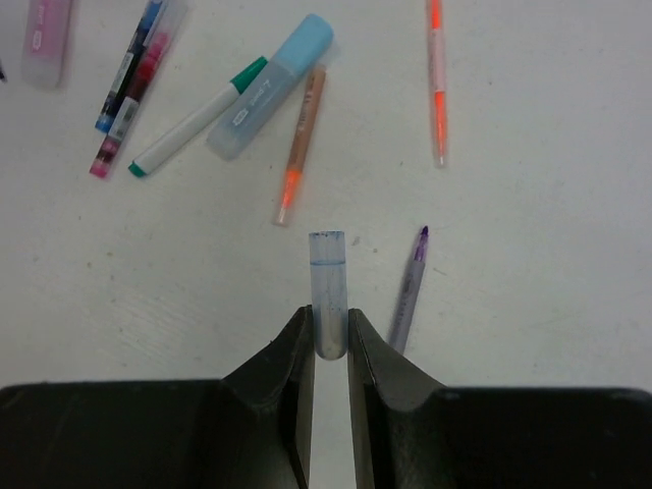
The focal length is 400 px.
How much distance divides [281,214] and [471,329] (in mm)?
157

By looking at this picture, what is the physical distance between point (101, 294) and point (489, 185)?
28.6cm

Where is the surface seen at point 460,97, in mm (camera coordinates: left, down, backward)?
(-95, -115, -297)

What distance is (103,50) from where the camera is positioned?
28.4 cm

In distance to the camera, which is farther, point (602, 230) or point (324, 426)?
point (602, 230)

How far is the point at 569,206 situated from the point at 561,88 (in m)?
0.091

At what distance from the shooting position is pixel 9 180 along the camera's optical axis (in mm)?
274

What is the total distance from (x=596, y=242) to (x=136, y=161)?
0.336m

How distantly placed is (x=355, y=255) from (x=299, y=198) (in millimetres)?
57

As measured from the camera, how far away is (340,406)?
0.277 m

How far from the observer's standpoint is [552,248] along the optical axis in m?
0.294

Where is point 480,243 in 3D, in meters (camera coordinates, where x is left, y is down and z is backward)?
(-0.106, -0.005, -0.291)

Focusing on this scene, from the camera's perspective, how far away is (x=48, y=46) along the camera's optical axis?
0.890ft

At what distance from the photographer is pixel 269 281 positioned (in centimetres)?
28.0

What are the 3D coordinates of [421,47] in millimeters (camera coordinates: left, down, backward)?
(-65, -152, -298)

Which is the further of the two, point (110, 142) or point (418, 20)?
point (418, 20)

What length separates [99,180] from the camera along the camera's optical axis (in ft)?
0.911

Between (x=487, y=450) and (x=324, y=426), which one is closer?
(x=487, y=450)

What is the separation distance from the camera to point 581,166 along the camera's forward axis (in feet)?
0.982

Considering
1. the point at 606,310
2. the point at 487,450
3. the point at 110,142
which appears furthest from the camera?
the point at 606,310

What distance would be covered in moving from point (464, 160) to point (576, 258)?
11.0 centimetres

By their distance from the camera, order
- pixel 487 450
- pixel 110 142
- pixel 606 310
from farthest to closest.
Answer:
pixel 606 310, pixel 110 142, pixel 487 450

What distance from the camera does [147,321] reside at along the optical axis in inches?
10.78
